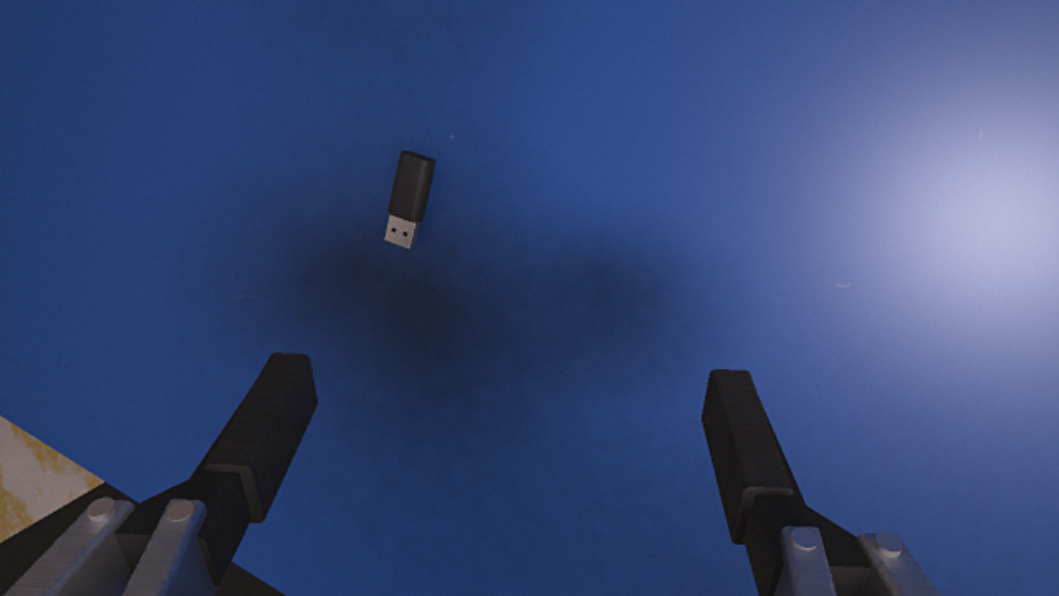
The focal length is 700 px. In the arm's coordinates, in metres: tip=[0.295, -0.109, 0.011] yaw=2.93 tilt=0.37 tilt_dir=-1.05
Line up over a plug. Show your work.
Plug: at (409, 197)
Where the gripper would land: (594, 286)
Gap right in the picture ≈ -0.075 m
Gap up in the picture ≈ 0.032 m
Picture right, in the arm's axes = (cos(yaw), sin(yaw)) = (cos(2.93), sin(2.93)) = (-0.978, 0.210)
Picture up, in the arm's axes = (-sin(yaw), cos(yaw)) = (-0.210, -0.978)
Move = gap right * picture right + gap up * picture up = -0.075 * (-0.978, 0.210) + 0.032 * (-0.210, -0.978) = (0.067, -0.047) m
New position = tip + move = (0.295, -0.109) + (0.067, -0.047) = (0.362, -0.156) m
Length of the move = sqrt(0.067^2 + (-0.047)^2) = 0.082 m
Lined up before moving (within 0.02 m)? 0.082 >= 0.02, so no
